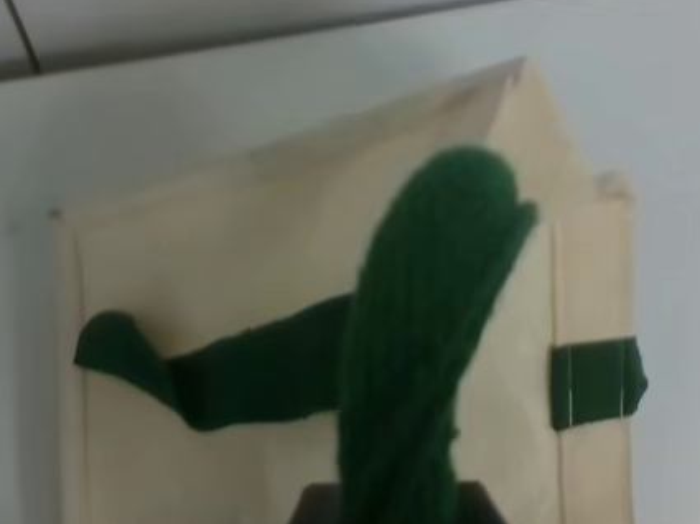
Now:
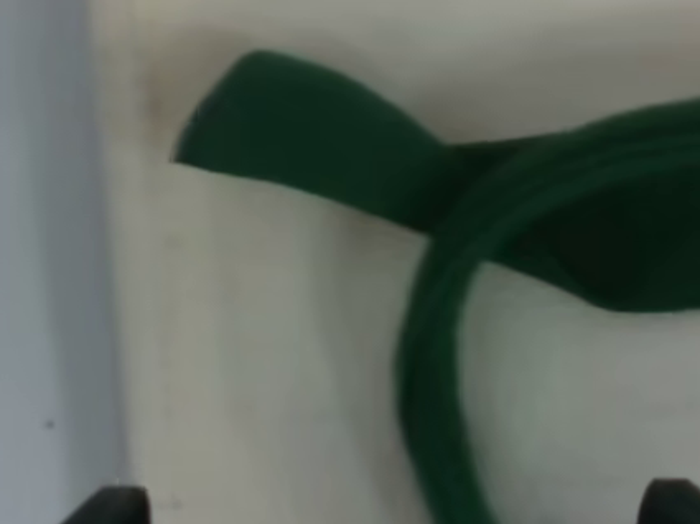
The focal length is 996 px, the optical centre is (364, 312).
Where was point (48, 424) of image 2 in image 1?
out of view
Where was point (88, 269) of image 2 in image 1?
[50, 447]
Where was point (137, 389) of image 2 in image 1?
[75, 516]
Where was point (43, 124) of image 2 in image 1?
[31, 368]
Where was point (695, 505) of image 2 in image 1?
on the gripper
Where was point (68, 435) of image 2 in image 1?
out of view
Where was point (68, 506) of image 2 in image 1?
on the gripper
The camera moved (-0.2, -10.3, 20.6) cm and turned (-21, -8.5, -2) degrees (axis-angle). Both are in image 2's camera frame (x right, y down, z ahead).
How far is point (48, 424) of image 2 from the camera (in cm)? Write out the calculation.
In image 1: out of view, so can't triangulate
Depth by eye ≈ 26.4 cm
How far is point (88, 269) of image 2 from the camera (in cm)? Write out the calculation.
In image 1: (50, 447)
Lens distortion: small
Without the rotation = (50, 447) rotated by (21, 8.5, 2) degrees = (205, 70)
Shift in y = 70 - 269 = -199 px
Pixels from centre = 70 - 312 = -242 px
Depth = (focal length · move down - pixels from centre · move ahead) / shift = (996 · (-10.3) - (-242) · 20.6) / (-199) = (-10258.8 - (-4985.2)) / (-199) = -5273.6 / (-199) = 26.5 cm
